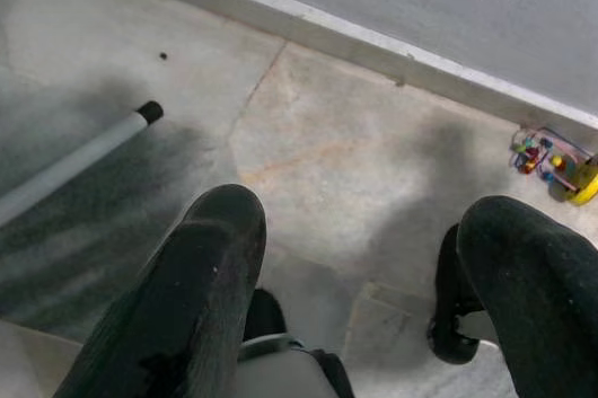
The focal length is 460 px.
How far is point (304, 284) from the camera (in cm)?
63.8
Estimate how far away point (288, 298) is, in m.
0.633
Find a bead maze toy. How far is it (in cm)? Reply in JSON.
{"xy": [573, 173], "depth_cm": 66.9}
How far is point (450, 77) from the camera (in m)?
0.597
